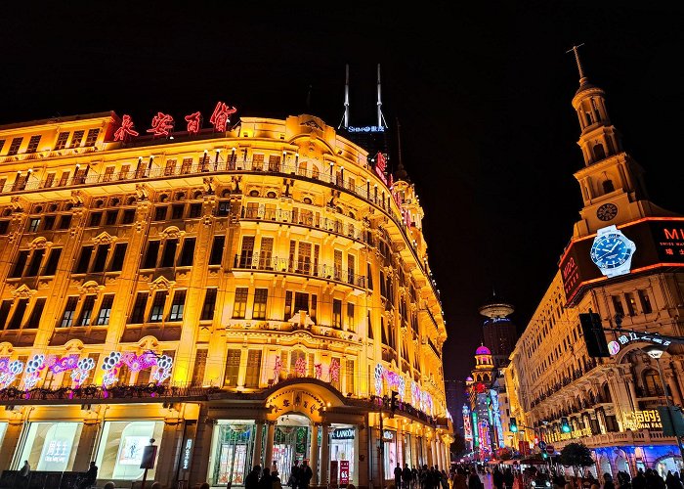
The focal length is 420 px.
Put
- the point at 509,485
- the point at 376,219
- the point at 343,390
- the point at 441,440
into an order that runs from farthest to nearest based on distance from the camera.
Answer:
1. the point at 441,440
2. the point at 376,219
3. the point at 343,390
4. the point at 509,485

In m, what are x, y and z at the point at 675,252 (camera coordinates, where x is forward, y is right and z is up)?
(37.03, 29.35, -0.73)

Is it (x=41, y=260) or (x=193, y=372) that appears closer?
(x=193, y=372)

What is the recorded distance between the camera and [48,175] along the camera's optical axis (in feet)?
116

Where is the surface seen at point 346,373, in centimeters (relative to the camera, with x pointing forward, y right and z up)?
(2888, 30, -881)

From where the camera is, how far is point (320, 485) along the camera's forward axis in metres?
24.1

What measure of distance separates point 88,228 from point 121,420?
15428 millimetres

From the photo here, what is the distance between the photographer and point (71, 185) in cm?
3372

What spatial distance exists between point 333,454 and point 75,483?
14.4 metres

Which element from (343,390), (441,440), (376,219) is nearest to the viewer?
(343,390)

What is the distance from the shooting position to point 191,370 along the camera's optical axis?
26469mm

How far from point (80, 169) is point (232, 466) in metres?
26.6

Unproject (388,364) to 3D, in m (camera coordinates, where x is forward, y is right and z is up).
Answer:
(32.53, 3.59, -9.25)

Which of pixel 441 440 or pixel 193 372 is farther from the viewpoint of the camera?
pixel 441 440

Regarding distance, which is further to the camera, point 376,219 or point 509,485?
point 376,219

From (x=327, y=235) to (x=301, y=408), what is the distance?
12448 millimetres

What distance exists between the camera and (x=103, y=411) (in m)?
26.1

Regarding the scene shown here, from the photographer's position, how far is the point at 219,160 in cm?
3372

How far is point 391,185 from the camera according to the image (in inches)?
1839

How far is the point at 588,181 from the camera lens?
4691cm

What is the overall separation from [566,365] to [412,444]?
26.3m

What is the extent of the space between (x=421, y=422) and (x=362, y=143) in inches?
1734

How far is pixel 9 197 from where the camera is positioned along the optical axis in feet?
114
